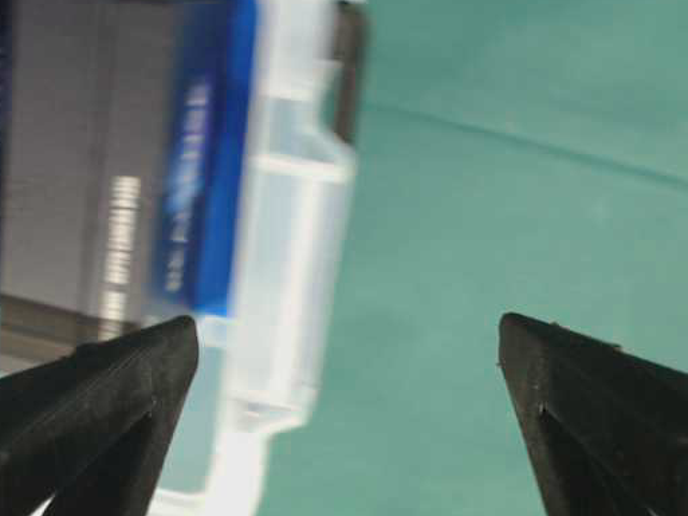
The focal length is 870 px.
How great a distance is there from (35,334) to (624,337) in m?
0.26

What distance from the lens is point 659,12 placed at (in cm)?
35.6

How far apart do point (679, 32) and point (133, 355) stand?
0.989ft

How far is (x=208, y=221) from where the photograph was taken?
14.88 inches

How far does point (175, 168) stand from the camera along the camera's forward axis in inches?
12.47

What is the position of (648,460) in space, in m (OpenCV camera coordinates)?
(0.036, 0.024, 0.101)

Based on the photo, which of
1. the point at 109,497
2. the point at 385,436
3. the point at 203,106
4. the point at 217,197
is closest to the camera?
the point at 109,497

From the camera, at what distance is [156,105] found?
294mm

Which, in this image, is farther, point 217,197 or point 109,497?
point 217,197

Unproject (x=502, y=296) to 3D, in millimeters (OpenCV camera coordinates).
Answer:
(73, 18, 401)

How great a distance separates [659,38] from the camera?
35.8cm

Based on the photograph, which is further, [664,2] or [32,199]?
[664,2]

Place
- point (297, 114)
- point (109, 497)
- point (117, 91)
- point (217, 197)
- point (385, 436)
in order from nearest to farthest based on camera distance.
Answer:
point (109, 497)
point (297, 114)
point (117, 91)
point (217, 197)
point (385, 436)

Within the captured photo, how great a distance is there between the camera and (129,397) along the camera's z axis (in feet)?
0.42

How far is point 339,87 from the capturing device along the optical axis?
29.7cm

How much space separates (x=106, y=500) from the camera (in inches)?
4.85

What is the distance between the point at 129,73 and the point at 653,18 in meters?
0.21

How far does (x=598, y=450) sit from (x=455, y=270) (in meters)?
0.28

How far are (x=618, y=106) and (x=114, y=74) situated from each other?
0.21 m

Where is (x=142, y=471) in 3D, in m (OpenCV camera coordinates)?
(-0.031, 0.033, 0.133)

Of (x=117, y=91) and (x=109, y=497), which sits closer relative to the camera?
(x=109, y=497)

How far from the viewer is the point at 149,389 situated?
13.8 centimetres
